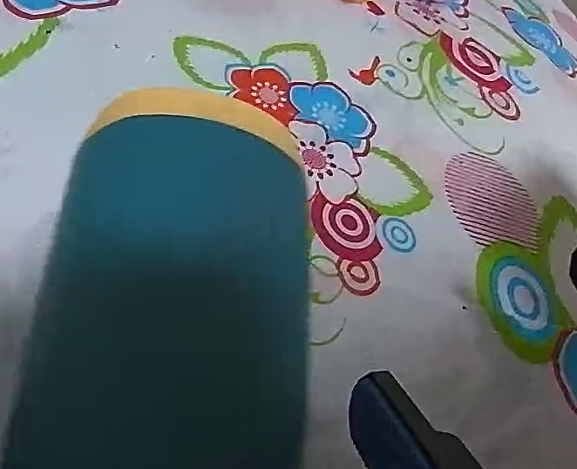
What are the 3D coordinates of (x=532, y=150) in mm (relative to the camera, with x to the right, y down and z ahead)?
(141, -45, 279)

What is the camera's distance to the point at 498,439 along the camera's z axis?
0.561 feet

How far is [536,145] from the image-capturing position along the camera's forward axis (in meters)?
0.29

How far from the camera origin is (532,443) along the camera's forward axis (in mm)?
175

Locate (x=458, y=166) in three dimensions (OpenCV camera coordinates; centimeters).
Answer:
(8.3, -3.1, 24.7)

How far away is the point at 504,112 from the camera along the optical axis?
293 mm

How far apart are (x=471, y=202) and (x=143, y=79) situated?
0.507 ft

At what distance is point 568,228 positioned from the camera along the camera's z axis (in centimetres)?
25.1

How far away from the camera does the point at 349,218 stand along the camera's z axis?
20.5 cm

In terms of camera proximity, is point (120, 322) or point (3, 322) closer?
point (120, 322)

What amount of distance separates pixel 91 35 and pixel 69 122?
60 mm

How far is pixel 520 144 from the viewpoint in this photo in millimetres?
279

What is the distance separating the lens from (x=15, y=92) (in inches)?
7.43

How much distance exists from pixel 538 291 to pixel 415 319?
72 mm

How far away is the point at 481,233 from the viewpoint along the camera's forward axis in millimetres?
226

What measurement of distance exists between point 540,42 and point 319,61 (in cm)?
24.2

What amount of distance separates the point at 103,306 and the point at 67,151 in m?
0.10

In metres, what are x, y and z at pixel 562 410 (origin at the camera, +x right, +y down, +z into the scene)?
(0.114, 0.068, 0.187)

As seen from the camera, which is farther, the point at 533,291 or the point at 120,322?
the point at 533,291

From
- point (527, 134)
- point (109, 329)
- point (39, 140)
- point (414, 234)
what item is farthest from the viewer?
point (527, 134)

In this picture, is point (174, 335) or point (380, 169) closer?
point (174, 335)

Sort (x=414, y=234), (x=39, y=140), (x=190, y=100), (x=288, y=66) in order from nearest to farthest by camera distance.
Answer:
(x=190, y=100) → (x=39, y=140) → (x=414, y=234) → (x=288, y=66)

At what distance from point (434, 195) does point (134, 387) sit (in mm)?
169
